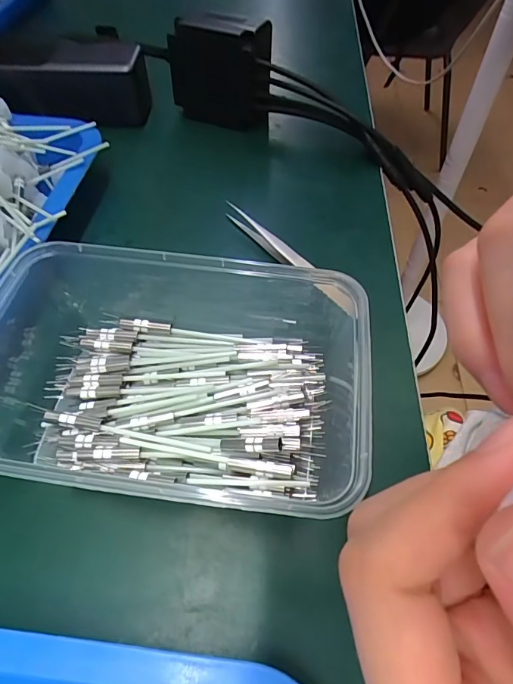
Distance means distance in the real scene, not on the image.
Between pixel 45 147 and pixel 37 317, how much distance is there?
0.153 meters

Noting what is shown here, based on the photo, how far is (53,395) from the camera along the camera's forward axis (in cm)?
22.3

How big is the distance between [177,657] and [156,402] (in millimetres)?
107

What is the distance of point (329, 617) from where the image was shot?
0.180 meters

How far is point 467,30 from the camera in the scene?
1.561 metres

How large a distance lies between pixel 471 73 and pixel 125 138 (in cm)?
186.6

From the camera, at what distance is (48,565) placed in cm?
18.8

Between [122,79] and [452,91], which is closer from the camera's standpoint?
[122,79]

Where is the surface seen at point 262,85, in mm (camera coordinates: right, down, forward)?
(5, -217, 366)

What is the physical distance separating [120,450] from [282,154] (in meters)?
0.299

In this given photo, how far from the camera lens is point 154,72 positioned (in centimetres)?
39.0

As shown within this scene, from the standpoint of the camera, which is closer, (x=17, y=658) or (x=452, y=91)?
(x=17, y=658)

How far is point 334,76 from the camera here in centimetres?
58.7

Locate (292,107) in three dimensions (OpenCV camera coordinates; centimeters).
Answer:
(3.1, -20.0, 36.9)

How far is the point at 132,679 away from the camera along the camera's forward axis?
144 millimetres

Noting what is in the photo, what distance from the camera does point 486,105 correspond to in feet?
2.216

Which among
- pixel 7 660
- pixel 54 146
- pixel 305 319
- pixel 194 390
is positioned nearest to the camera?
pixel 7 660

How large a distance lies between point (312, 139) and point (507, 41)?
1.501 ft

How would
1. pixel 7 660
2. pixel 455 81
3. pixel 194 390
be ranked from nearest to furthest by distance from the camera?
pixel 7 660 < pixel 194 390 < pixel 455 81

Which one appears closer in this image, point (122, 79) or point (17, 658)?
point (17, 658)

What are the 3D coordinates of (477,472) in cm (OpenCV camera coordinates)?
(4.1, 2.4, 7.9)

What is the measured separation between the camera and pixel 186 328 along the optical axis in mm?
237

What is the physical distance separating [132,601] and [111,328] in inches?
5.16
